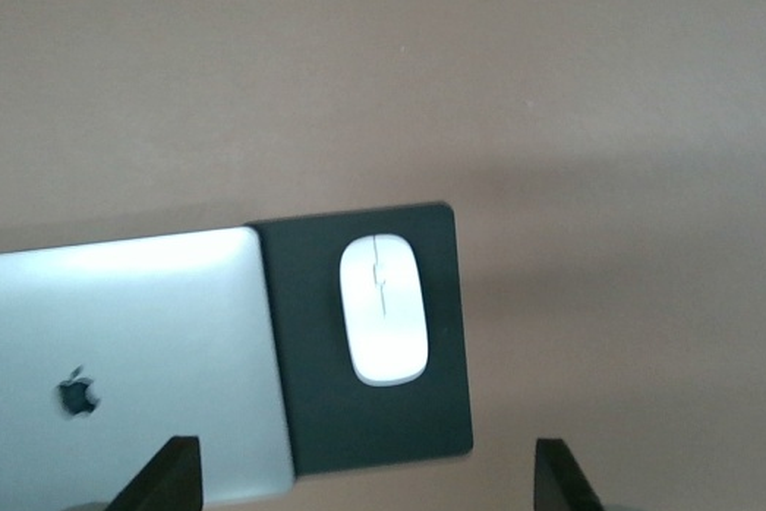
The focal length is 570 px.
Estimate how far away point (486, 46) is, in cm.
41.5
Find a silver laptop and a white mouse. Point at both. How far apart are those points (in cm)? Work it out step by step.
Silver laptop: pixel (78, 356), depth ≈ 41.4 cm
White mouse: pixel (380, 283), depth ≈ 42.2 cm
Gap across the image ≈ 22.8 cm
Depth gap = 42.2 − 41.4 = 0.8 cm
Distance = √(gap across the image² + depth gap²) = √(22.8² + 0.8²) = 22.8 cm
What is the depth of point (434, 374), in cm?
44.9
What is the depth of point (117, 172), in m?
0.408
